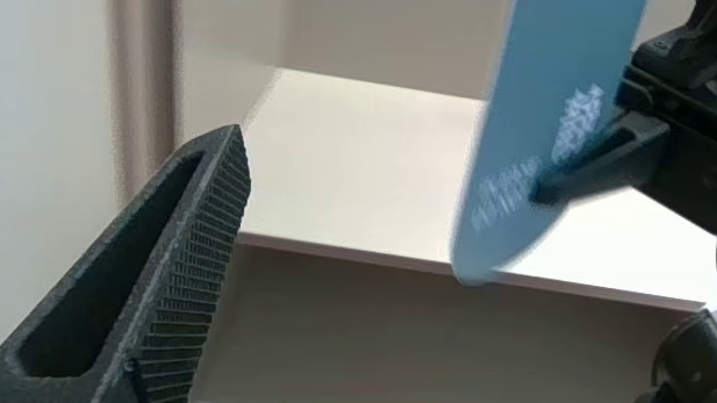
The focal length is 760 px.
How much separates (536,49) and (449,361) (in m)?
0.90

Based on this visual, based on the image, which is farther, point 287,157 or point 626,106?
point 287,157

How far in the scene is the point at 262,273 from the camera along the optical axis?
3.922 ft

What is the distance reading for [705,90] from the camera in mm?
319

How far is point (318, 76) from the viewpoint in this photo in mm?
1126

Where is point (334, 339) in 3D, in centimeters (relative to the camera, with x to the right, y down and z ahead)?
(-3.1, 19.9, 111.2)

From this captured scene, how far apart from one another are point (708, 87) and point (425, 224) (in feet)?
1.91

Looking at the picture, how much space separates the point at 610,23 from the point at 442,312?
36.21 inches

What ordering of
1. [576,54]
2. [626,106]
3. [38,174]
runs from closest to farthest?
[576,54] → [626,106] → [38,174]

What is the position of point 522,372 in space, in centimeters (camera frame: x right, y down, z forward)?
(24.1, 24.9, 109.0)

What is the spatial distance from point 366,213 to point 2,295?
1.352ft

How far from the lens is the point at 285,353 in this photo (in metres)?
1.09

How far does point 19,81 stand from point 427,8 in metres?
0.65

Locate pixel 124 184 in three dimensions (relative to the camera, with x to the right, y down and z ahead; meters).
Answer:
(-0.215, -0.017, 0.744)

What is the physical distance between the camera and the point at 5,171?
55.6 cm

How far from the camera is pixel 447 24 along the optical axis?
108.2 cm

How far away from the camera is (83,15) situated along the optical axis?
0.62 m

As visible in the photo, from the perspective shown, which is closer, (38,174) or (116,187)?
(38,174)

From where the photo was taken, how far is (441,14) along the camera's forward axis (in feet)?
3.53

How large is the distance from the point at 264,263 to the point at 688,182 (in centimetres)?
93.9

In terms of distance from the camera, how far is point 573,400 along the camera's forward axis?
1.06m

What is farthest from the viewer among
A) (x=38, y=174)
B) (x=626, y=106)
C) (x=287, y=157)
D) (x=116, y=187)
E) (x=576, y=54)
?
(x=287, y=157)
